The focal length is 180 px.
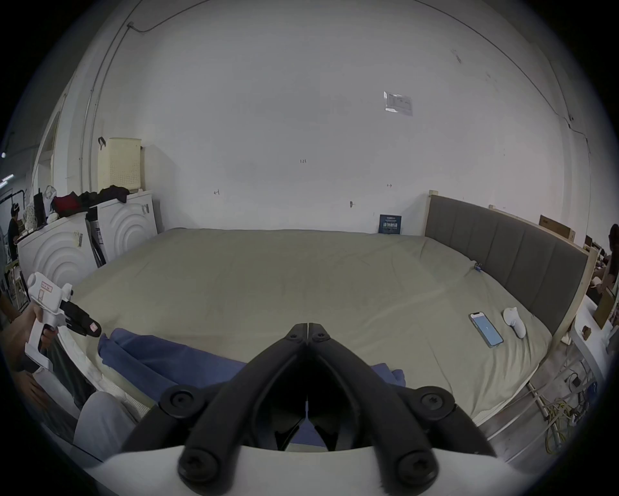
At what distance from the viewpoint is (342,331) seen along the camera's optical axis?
0.40 meters

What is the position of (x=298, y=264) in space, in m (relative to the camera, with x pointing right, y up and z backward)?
(-0.045, -0.064, -0.721)

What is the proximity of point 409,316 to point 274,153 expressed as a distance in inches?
46.22

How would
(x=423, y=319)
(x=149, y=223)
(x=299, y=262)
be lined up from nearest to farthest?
(x=423, y=319)
(x=299, y=262)
(x=149, y=223)

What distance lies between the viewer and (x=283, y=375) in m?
0.07

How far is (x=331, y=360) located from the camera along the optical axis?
0.234ft

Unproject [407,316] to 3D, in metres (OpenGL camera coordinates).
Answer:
(0.269, -0.187, -0.439)

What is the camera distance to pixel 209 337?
35.3 cm

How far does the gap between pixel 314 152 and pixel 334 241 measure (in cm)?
60.5

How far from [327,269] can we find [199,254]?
59.4cm

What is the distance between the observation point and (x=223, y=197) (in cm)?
121.6

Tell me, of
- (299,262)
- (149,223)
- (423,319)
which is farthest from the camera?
(149,223)

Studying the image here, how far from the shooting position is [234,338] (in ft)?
1.20

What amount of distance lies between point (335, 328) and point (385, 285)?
0.27 metres

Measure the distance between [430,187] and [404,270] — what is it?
89.2 centimetres

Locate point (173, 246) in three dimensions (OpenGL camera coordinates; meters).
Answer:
(-0.761, 0.009, -0.847)

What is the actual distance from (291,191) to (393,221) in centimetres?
76.2

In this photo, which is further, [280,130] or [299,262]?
[280,130]

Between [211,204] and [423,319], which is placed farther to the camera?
[211,204]

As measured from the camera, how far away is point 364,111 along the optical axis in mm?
976

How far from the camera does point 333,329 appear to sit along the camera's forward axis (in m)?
0.41

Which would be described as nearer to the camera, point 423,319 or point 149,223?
point 423,319

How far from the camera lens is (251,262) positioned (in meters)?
0.72
